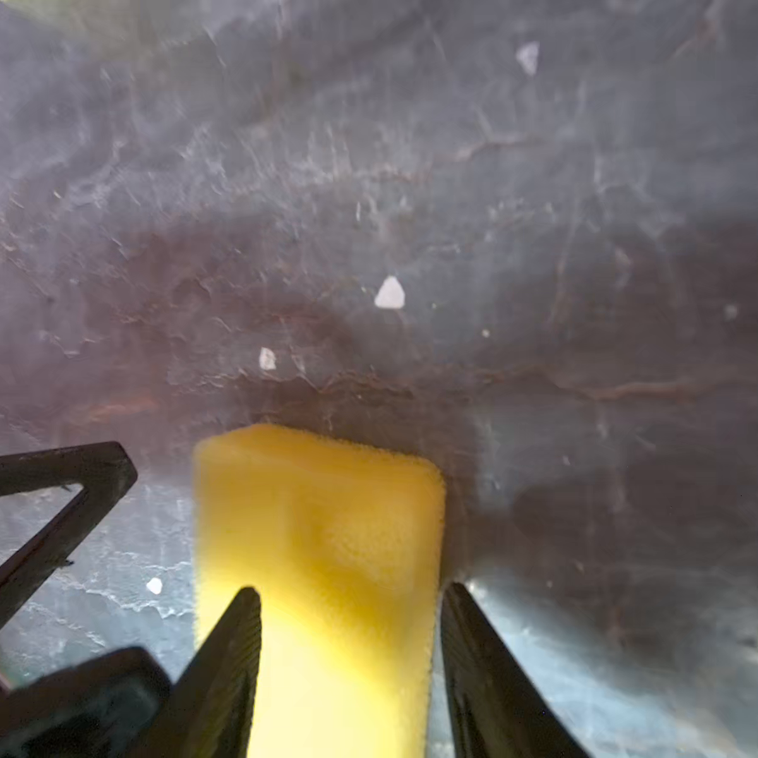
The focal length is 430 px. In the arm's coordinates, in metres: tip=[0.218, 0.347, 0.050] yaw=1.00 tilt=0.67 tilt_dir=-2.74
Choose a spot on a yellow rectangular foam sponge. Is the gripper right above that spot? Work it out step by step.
Yellow rectangular foam sponge: pixel (323, 525)
Spot straight below the gripper: (356, 594)
Error right in the picture ≈ -0.010 m
Error up in the picture ≈ 0.014 m
Picture right, in the arm's axes = (cos(yaw), sin(yaw)) = (cos(1.00), sin(1.00)) = (0.540, 0.841)
Picture up, in the arm's axes = (-sin(yaw), cos(yaw)) = (-0.841, 0.540)
Move = error right × picture right + error up × picture up = -0.010 × (0.540, 0.841) + 0.014 × (-0.841, 0.540) = (-0.017, -0.001) m
New position = tip + move = (0.218, 0.347) + (-0.017, -0.001) = (0.201, 0.346) m
Distance to move = √((-0.017)² + (-0.001)²) = 0.017 m
Lined up (within 0.02 m)? 0.017 < 0.02, so yes
